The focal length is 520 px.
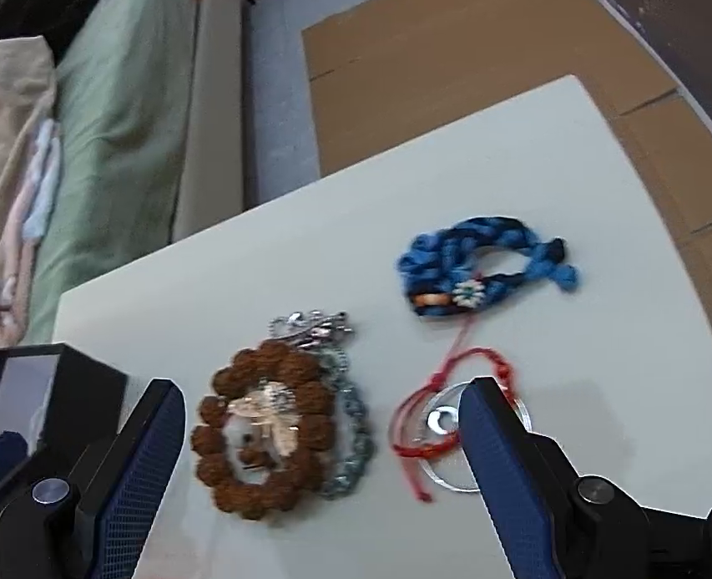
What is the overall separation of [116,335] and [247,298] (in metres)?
0.12

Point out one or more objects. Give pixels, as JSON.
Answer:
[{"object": "silver chain", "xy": [314, 328]}]

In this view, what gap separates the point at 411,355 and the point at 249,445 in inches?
3.71

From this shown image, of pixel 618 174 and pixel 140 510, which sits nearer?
pixel 140 510

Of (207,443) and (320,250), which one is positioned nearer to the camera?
(207,443)

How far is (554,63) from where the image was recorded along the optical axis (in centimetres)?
86.0

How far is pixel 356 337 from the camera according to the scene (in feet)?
0.89

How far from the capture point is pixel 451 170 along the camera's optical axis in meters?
0.29

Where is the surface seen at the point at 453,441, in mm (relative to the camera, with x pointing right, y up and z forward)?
(44, -68, 222)

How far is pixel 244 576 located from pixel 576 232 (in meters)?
0.24

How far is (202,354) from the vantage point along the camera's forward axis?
313 millimetres

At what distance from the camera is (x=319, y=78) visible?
1141 mm

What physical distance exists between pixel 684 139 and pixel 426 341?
27.90 inches

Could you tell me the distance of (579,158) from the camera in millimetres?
252

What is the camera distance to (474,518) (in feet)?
0.67

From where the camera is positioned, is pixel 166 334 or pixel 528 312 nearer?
pixel 528 312

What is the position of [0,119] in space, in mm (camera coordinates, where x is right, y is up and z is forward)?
(-501, 235, 572)

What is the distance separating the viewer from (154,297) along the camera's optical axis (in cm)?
35.6
